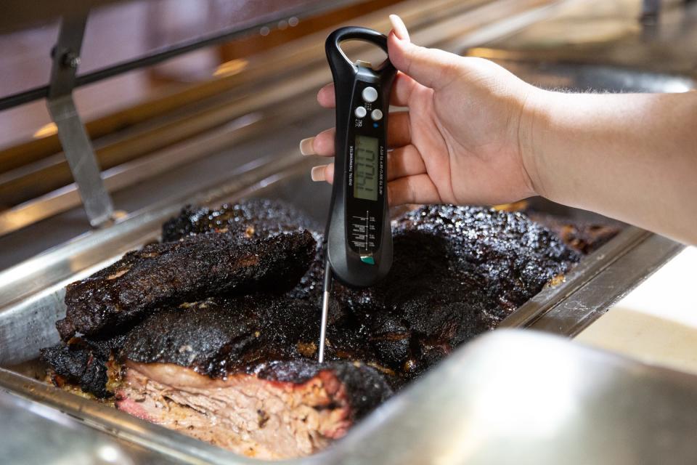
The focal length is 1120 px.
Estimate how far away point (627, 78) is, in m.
1.112
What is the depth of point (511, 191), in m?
0.820
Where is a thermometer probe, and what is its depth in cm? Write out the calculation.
Location: (356, 172)
Edge pixels: (321, 361), (362, 30)
Apparent span = √((362 - 321)² + (361 - 30)²) = 334 px
Actual span ≈ 22.1 cm
Distance = focal length · actual span / apparent span = 1120 · 22.1 / 334 = 74.1 cm
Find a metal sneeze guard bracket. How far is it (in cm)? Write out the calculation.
Location: (74, 122)
Edge pixels: (62, 19), (93, 225)
Apparent span = √((93 - 62)² + (225 - 19)²) = 208 px
Actual span ≈ 16.0 cm
Distance = focal length · actual span / apparent span = 1120 · 16.0 / 208 = 86.2 cm
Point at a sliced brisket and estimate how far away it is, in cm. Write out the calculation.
Location: (255, 404)
Edge pixels: (116, 402), (384, 399)
Apparent span = √((384 - 116)² + (402 - 399)²) = 268 px
Actual span ≈ 15.5 cm
Distance = focal length · actual span / apparent span = 1120 · 15.5 / 268 = 64.8 cm
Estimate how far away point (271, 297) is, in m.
0.732
